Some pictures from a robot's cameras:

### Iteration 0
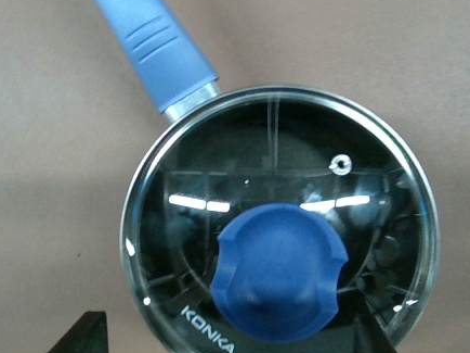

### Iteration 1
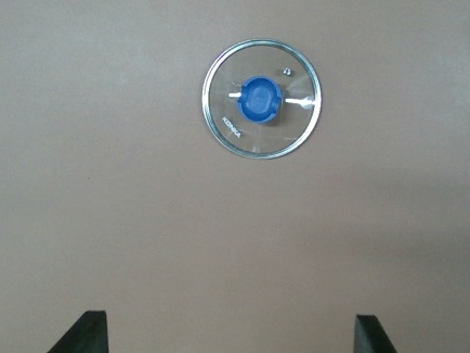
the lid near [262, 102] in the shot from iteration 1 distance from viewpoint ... 55.8 cm
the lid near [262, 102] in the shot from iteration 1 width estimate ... 17.1 cm
